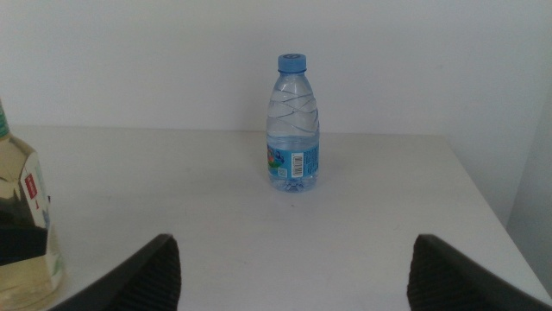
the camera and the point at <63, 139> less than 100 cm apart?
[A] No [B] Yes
B
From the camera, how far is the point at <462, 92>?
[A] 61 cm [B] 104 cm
A
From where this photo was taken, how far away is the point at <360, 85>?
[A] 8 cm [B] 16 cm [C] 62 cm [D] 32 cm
C
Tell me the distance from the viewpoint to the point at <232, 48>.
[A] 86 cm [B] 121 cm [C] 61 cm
C
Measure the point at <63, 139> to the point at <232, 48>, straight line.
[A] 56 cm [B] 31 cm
B
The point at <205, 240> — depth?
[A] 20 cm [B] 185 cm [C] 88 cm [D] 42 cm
D
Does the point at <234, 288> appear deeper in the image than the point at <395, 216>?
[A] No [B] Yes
A
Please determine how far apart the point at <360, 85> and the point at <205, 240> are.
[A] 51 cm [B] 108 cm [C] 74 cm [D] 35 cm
D
